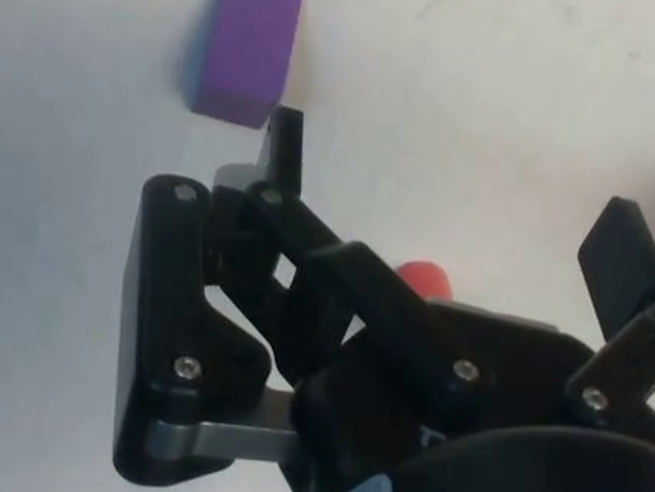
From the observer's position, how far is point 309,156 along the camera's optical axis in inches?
15.08

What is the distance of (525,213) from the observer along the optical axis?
404 mm

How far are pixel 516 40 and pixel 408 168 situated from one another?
6.6cm

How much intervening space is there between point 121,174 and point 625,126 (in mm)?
205

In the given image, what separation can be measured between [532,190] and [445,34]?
81 millimetres

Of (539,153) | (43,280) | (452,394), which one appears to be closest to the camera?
(452,394)

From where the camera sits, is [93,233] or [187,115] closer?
[187,115]

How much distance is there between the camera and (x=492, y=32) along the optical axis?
356 millimetres

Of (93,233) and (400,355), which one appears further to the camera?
(93,233)

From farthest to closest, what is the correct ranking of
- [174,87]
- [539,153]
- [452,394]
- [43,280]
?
[43,280] → [539,153] → [174,87] → [452,394]

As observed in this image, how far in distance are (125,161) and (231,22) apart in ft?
0.264

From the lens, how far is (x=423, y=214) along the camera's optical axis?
40.2 centimetres

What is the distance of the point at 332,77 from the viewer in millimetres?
363

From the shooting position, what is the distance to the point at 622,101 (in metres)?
0.376

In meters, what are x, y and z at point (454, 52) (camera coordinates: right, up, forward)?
(0.048, 0.073, 0.360)

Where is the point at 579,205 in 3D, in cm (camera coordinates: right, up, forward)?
(10.8, 1.7, 40.3)

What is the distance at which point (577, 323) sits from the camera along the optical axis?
0.442 m

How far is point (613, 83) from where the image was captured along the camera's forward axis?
0.371 m

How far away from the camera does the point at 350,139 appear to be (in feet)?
1.245

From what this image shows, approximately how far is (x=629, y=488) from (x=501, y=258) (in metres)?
0.309

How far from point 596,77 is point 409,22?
3.05 inches

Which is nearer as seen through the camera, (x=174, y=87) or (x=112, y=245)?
(x=174, y=87)

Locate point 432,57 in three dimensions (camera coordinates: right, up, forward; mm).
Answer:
(40, 71, 361)
